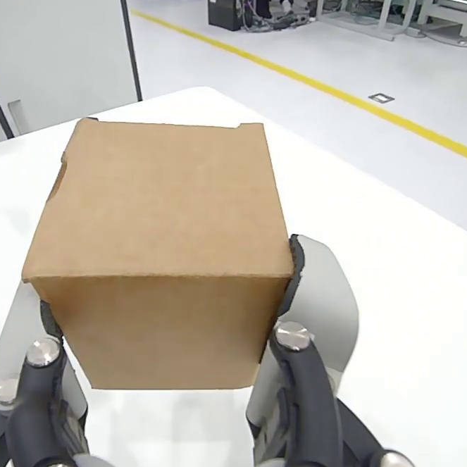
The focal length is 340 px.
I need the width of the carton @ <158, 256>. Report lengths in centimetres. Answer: Around 7.7 cm
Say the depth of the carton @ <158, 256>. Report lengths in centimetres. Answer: Around 9.8 cm
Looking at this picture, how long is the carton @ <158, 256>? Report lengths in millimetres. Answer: Around 111 mm
